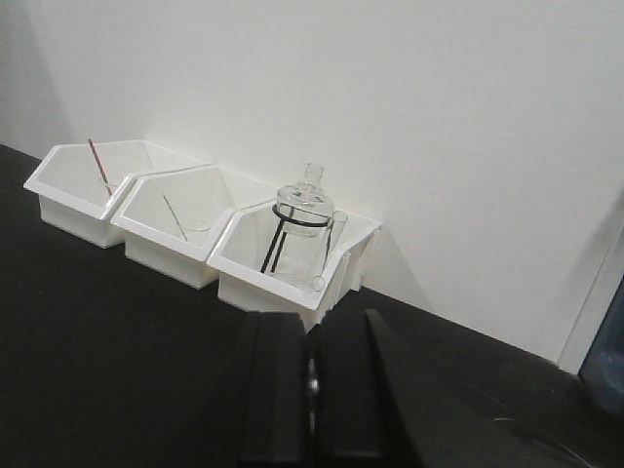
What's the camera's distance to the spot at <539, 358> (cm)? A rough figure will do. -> 69cm.
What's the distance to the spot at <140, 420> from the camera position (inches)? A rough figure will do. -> 16in.
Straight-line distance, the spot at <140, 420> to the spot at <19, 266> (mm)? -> 303mm.
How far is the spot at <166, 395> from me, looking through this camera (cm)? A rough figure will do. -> 45cm.
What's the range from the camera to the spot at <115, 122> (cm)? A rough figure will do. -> 91cm.
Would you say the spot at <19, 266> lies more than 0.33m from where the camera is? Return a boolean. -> True
